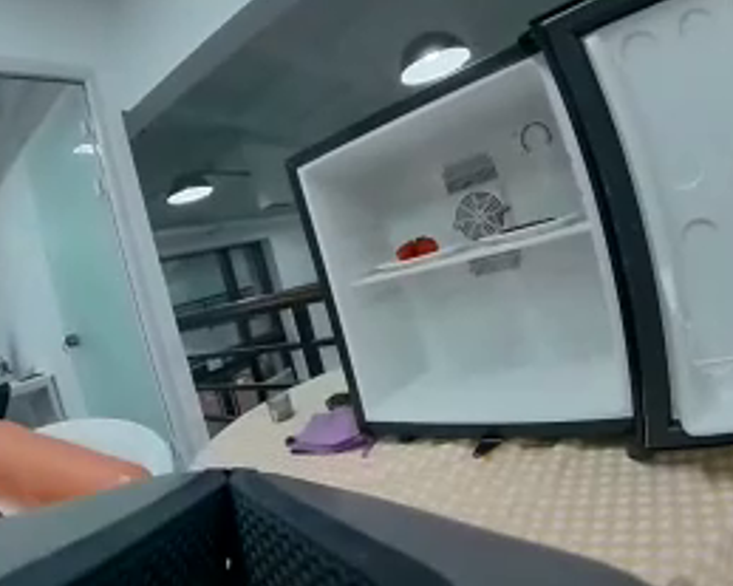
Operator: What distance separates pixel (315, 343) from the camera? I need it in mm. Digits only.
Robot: 1641
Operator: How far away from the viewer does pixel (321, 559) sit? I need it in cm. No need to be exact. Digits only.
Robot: 7
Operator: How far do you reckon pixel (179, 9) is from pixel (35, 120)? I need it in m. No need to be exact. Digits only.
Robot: 0.94
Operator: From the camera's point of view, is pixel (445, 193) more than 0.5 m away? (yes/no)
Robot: yes
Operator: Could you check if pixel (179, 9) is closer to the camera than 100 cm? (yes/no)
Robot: no
